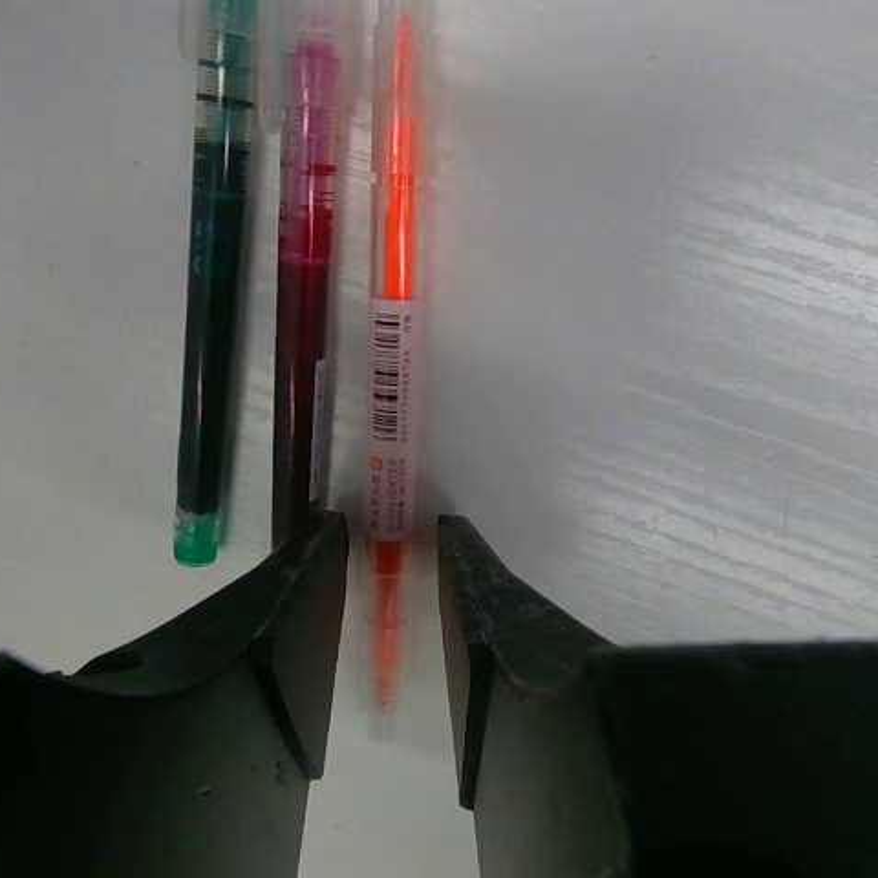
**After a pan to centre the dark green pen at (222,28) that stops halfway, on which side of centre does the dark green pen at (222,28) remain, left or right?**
Left

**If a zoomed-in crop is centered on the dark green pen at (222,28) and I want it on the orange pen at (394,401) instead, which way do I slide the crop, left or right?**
Right

